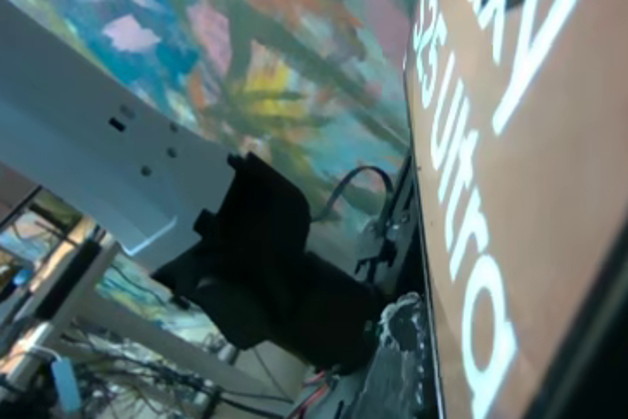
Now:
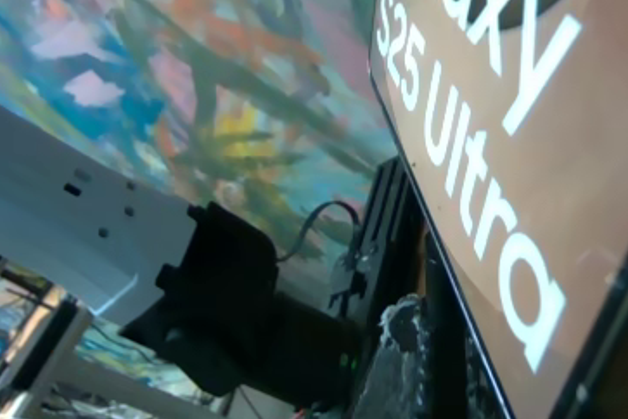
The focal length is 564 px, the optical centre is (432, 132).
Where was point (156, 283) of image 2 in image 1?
[194, 227]
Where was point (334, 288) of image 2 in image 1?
[362, 254]
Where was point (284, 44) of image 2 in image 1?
[324, 4]
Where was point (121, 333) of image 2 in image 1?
[152, 274]
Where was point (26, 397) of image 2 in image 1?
[48, 326]
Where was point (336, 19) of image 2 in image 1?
out of view
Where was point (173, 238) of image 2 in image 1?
[212, 184]
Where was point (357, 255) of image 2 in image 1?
[388, 222]
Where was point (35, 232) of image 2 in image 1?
[76, 166]
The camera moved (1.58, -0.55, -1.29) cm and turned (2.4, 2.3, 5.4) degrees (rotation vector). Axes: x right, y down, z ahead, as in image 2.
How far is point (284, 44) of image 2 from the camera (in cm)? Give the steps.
In image 1: (324, 4)
Lens distortion: small
Without the rotation = (324, 4) rotated by (-2.4, -2.3, -5.4) degrees = (291, 39)
Shift in x = 291 − 284 = 7 px, too small to triangulate
Depth ≈ 97.1 cm
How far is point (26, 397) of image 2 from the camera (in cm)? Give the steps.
In image 1: (48, 326)
Lens distortion: small
Without the rotation = (48, 326) rotated by (-2.4, -2.3, -5.4) degrees = (29, 397)
Shift in x = 29 − 26 = 3 px, too small to triangulate
Depth ≈ 110.9 cm
